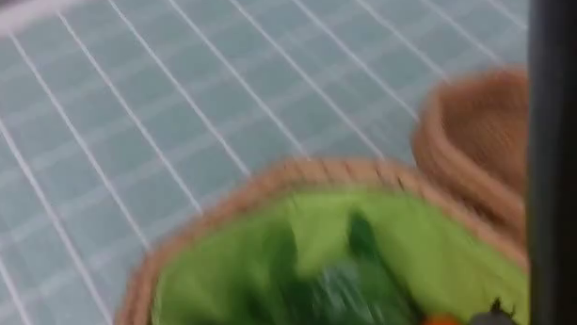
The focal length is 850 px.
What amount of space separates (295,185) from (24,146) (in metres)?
0.269

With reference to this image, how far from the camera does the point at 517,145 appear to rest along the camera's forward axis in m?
0.512

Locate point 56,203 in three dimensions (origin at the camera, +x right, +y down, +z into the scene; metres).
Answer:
(-0.151, 0.026, 0.560)

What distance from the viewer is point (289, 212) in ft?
1.331

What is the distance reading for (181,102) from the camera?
62.0 cm

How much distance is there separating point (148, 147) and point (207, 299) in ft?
0.723

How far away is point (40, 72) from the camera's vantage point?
65.9 cm

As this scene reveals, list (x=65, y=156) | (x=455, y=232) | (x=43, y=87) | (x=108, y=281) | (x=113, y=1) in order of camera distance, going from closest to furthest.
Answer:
(x=455, y=232) → (x=108, y=281) → (x=65, y=156) → (x=43, y=87) → (x=113, y=1)

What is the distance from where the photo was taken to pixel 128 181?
1.865 feet

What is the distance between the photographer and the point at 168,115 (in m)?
0.611

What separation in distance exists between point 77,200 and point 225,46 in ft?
0.577

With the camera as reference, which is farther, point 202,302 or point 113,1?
point 113,1

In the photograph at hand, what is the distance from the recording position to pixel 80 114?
620 millimetres

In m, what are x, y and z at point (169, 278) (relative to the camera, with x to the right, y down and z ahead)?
(-0.052, 0.051, 0.376)

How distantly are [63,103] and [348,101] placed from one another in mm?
209

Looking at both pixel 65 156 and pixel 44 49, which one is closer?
pixel 65 156

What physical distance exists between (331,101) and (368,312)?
0.231 m

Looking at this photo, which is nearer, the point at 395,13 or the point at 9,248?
the point at 9,248

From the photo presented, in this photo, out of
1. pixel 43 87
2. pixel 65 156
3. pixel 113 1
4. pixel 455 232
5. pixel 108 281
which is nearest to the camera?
pixel 455 232

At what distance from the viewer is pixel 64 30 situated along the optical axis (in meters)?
0.695

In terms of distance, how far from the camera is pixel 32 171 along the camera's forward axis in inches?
22.93

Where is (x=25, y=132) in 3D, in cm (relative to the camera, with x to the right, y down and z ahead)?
(-18.6, -2.1, 61.2)

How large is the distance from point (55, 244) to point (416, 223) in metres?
0.248
